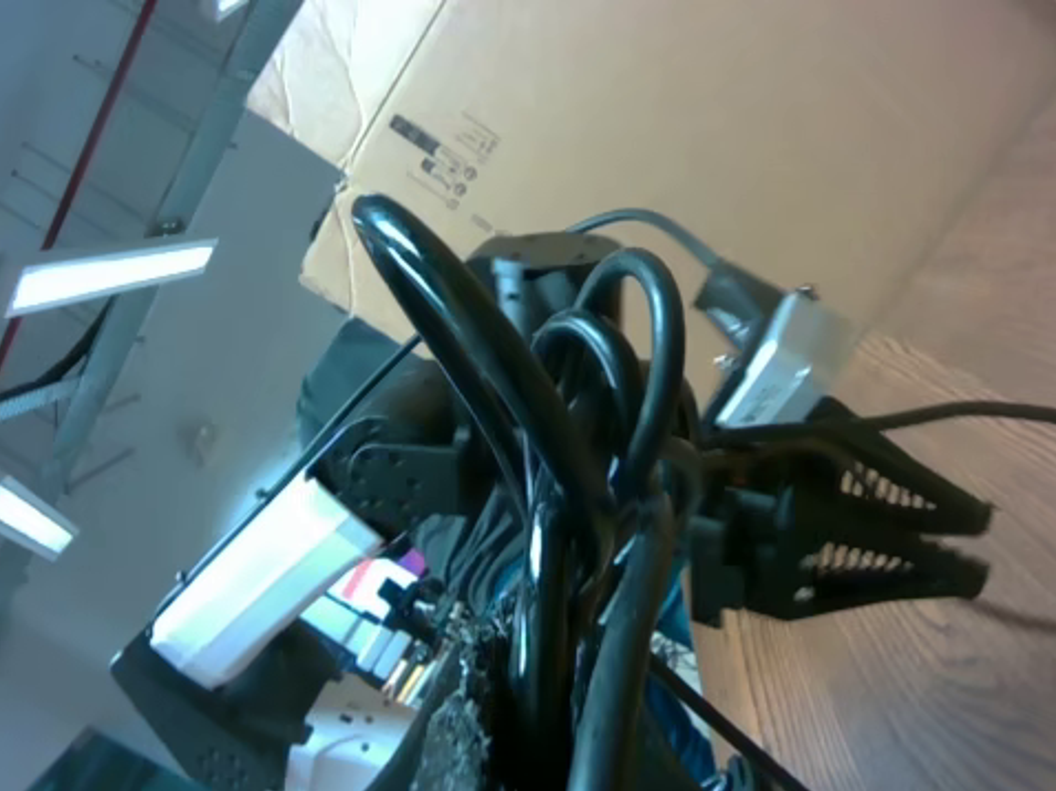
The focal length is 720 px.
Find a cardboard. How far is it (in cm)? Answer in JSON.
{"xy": [803, 122], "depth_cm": 89.4}
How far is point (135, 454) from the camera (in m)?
3.620
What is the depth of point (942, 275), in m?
0.847
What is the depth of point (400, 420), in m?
0.323
